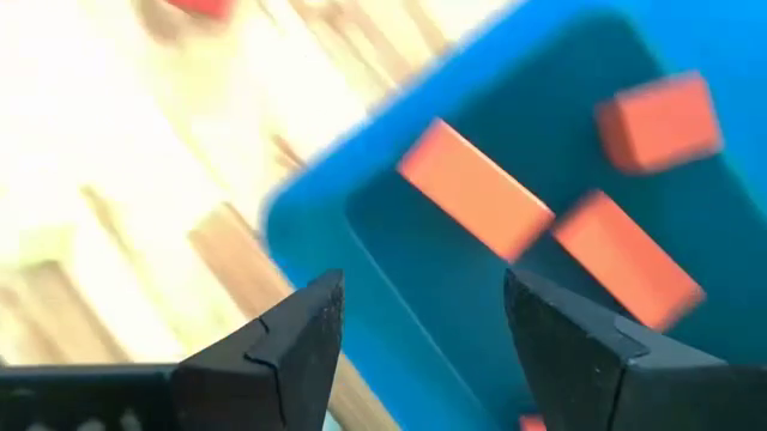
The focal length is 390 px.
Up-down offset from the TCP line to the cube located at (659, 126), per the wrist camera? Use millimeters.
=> up by 35 mm
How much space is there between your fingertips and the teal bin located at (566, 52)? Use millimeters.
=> approximately 139 mm
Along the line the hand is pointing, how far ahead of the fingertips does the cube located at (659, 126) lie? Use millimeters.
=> approximately 64 mm
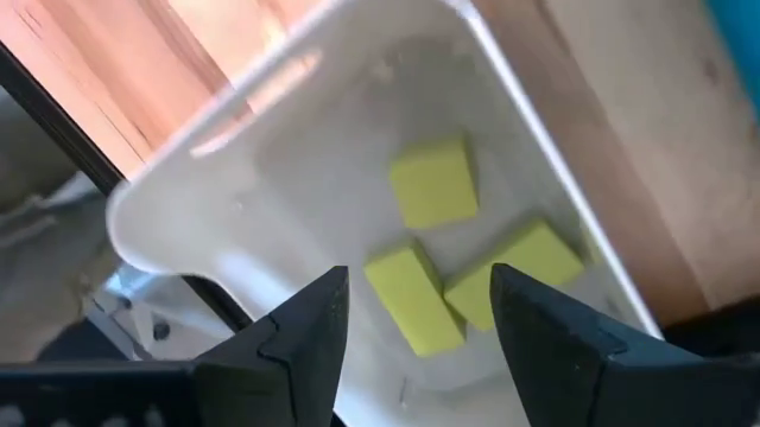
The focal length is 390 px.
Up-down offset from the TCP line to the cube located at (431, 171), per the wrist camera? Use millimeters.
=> up by 16 mm
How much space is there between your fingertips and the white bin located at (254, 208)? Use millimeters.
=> approximately 134 mm
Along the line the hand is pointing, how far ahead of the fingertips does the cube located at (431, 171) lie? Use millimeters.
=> approximately 64 mm
